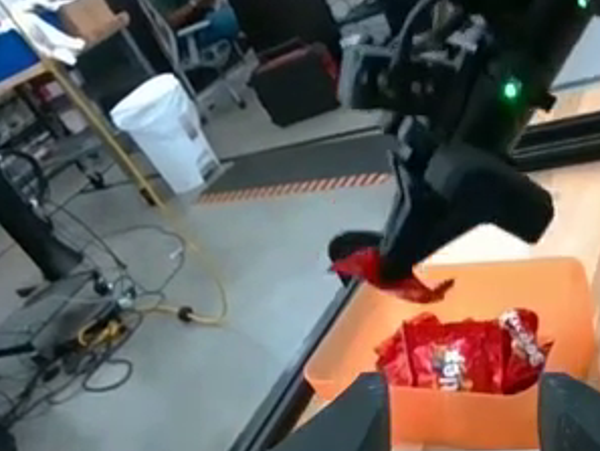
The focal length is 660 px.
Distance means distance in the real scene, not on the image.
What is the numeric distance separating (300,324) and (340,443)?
2369 mm

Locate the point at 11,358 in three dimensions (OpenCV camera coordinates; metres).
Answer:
(-1.354, 0.643, 3.307)

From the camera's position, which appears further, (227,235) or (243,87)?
(243,87)

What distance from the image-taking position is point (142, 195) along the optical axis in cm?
480.3

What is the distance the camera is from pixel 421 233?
39.1 cm

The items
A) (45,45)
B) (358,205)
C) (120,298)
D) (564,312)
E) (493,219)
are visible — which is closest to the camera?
(493,219)

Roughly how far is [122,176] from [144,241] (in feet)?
4.813

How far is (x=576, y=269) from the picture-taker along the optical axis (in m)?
0.420

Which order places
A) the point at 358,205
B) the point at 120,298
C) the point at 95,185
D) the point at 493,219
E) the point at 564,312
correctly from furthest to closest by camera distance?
the point at 95,185 > the point at 120,298 > the point at 358,205 > the point at 564,312 > the point at 493,219

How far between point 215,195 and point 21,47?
1254mm

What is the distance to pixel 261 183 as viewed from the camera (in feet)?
12.805

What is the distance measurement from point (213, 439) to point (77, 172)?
12.377 ft

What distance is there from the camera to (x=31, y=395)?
2992 mm

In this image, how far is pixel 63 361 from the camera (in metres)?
3.114

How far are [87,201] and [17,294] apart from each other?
150.4cm

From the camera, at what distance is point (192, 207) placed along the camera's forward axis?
13.496 ft

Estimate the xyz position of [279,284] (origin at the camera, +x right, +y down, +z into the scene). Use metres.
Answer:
(-0.075, 0.246, 2.763)

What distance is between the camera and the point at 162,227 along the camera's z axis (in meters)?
4.046

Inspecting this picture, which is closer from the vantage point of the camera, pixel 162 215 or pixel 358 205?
pixel 358 205

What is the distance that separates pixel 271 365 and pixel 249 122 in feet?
10.261

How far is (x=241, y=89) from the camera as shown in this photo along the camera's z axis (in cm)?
588.7

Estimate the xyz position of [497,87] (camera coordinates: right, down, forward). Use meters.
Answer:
(0.107, -0.075, 0.350)

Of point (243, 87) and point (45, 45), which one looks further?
point (243, 87)
